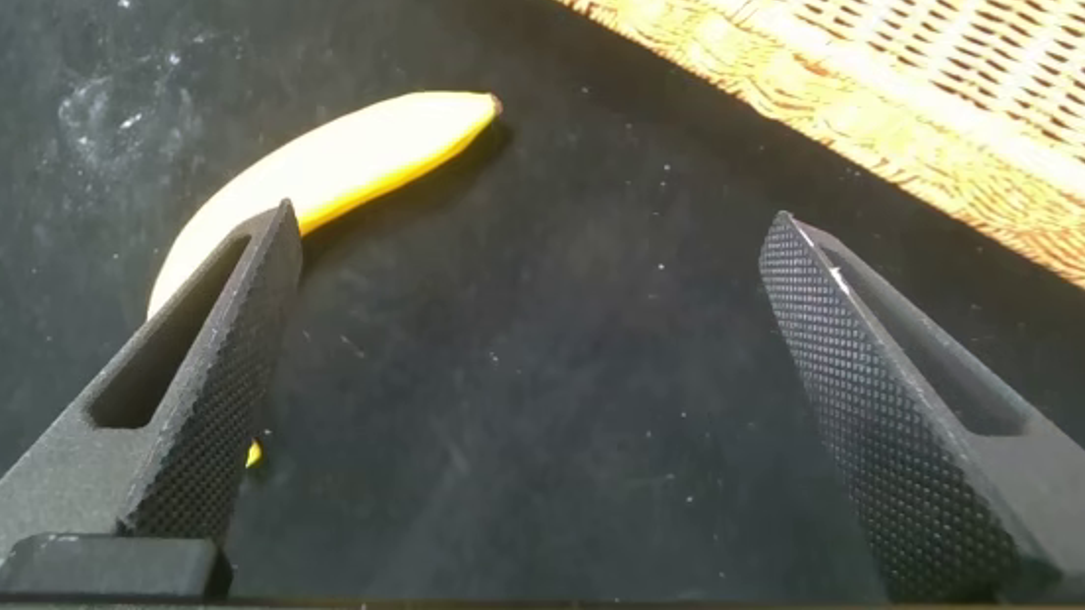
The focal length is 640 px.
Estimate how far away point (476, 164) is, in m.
0.270
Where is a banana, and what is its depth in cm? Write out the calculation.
Position in the image: (321, 178)
Opposite edges: (167, 256), (485, 92)
Size in the image = sqrt((485 - 167)^2 + (256 - 92)^2) = 358 px
Real size ≈ 14.7 cm
Depth = focal length * real size / size in the image = 640 * 14.7 / 358 = 26.3 cm
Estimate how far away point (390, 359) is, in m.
0.272
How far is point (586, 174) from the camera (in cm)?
26.2
